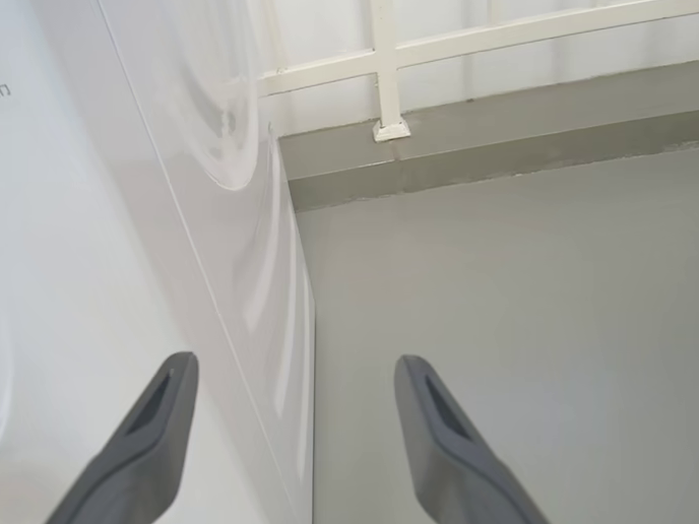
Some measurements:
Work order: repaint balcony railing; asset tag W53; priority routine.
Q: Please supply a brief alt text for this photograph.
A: Gripper beside a glossy white object and railing
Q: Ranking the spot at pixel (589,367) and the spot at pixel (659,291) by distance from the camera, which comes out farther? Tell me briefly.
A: The more distant is the spot at pixel (659,291).
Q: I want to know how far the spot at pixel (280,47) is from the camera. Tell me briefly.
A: I'd estimate 89.4 cm.
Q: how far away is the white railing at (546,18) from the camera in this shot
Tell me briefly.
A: I'd estimate 88.8 cm.
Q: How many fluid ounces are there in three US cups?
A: There are 24 US fluid ounces in three US cups.
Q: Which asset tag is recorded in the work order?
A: W53
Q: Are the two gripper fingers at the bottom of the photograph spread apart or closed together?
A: The gripper fingers are spread apart.
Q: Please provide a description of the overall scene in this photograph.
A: The photograph looks down at a smooth grey floor, with a large, glossy white object with curved surfaces on the left. A white railing stands on a raised grey ledge along the back. Two grey gripper fingers extend into view from the bottom edge.
